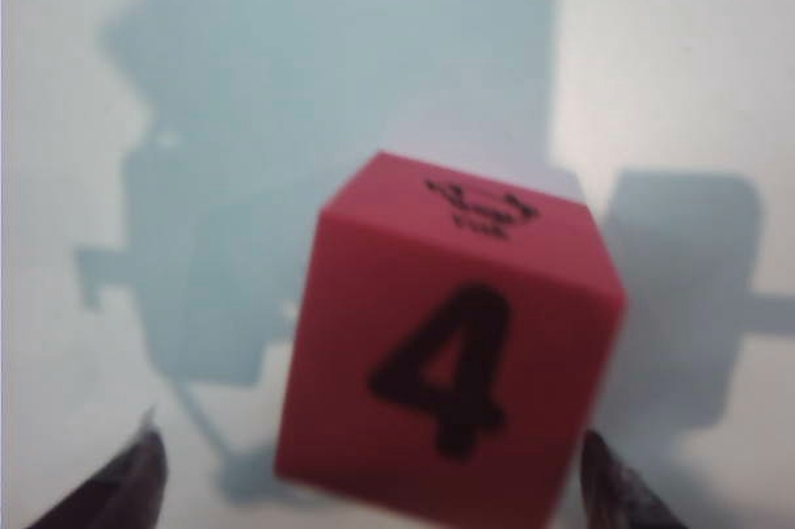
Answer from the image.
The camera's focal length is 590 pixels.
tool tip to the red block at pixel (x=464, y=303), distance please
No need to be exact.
The red block at pixel (x=464, y=303) is 0.03 m away.
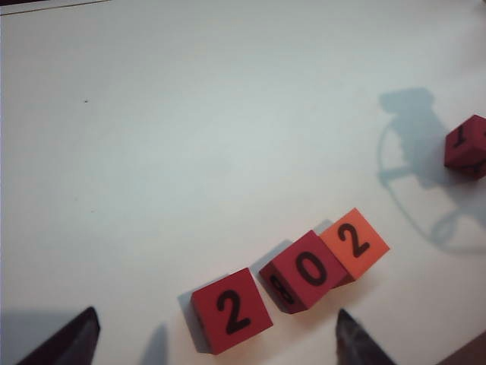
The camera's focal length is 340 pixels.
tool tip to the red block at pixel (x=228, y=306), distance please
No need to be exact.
The red block at pixel (x=228, y=306) is 0.19 m away.
